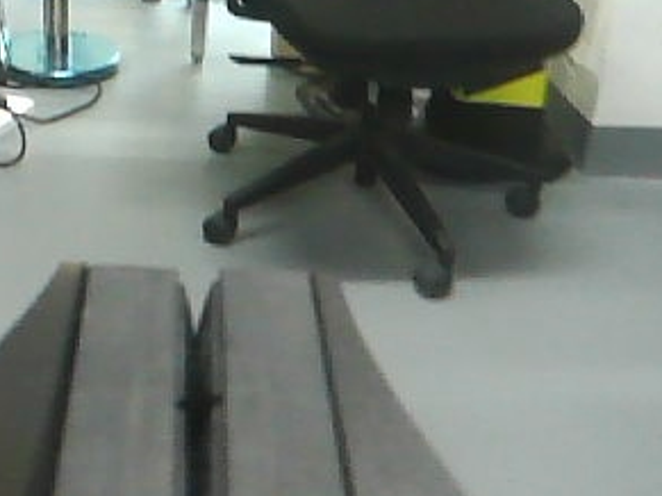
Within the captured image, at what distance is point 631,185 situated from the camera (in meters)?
2.326

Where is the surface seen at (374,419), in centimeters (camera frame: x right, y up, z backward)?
(0.3, -1.4, -9.6)

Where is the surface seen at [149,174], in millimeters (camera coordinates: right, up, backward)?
(-350, 141, -2153)

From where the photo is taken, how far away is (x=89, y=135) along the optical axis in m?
2.275

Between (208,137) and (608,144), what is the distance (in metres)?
0.799

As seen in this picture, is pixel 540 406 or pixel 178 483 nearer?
pixel 178 483

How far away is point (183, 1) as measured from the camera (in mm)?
3118

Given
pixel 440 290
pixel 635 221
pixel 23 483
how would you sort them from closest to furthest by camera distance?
pixel 23 483, pixel 440 290, pixel 635 221

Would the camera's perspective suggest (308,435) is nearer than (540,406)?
Yes

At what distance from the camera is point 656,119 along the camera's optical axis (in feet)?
7.599

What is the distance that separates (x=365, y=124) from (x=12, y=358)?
1.948 meters

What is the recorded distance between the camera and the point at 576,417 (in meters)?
1.641

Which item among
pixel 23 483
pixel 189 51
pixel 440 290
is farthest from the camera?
pixel 189 51

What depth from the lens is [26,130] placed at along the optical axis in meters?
2.272

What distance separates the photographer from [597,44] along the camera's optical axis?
2.275 meters

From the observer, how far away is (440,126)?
93.23 inches

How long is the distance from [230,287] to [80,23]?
9.621ft

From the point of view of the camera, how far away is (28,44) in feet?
8.585

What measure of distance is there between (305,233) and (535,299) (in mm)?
400

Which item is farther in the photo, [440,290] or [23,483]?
[440,290]

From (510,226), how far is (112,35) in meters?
1.243

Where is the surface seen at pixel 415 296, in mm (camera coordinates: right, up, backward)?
(134, -76, -1870)

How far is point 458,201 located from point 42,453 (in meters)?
2.129
